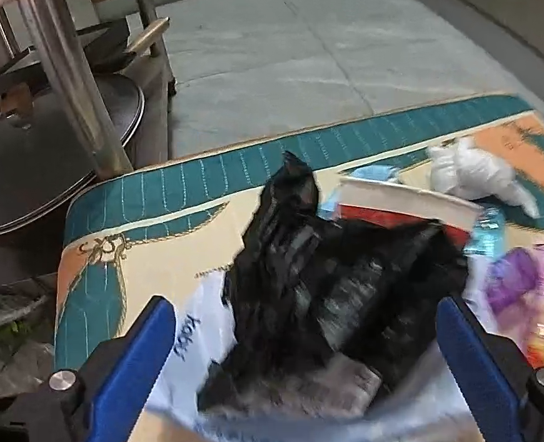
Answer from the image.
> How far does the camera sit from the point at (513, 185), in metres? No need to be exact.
0.26
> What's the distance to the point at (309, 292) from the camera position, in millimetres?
138
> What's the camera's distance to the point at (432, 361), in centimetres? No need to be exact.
15
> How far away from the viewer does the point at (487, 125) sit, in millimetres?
336
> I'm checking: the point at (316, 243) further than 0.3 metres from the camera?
no
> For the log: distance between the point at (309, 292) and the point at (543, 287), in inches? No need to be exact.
7
